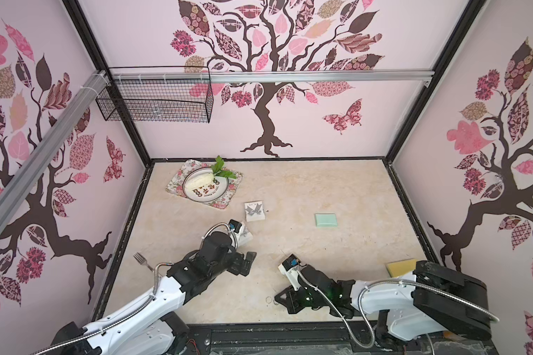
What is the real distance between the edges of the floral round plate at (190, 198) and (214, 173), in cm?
14.7
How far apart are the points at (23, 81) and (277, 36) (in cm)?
71.9
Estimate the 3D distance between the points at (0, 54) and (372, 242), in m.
1.18
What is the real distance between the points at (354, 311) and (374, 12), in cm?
87.8
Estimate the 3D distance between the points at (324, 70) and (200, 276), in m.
0.82
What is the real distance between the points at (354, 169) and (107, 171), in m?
1.04
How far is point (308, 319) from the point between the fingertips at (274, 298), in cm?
12.0
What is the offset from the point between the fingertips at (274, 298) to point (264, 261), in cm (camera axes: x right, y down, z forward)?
-3.1, -8.9, 9.6
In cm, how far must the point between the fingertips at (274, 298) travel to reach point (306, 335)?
14.1
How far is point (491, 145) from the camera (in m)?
0.74
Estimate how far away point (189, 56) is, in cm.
90.1
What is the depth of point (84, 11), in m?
0.78
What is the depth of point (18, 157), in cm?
60.1
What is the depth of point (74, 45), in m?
0.79
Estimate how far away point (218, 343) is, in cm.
75.9
